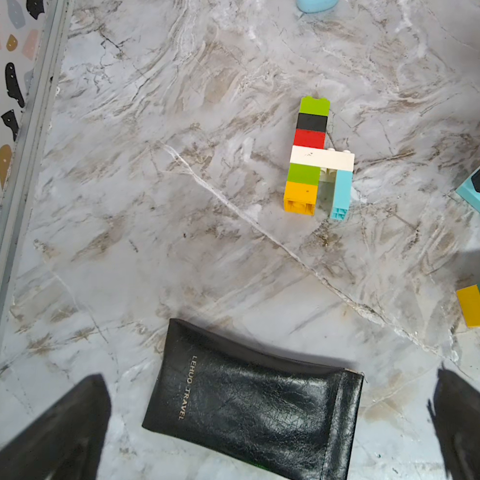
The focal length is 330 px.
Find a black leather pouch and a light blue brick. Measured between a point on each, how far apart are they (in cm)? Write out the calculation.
Black leather pouch: at (267, 409), depth ≈ 27.6 cm
Light blue brick: at (345, 176), depth ≈ 32.7 cm
Offset in the image plane ≈ 20.2 cm
Depth offset = 32.7 - 27.6 = 5.1 cm
Total distance = √(offset in the image plane² + depth offset²) = √(20.2² + 5.1²) = 20.8 cm
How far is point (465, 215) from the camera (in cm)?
33.9
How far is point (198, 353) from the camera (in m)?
0.289
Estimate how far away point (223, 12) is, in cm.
45.3
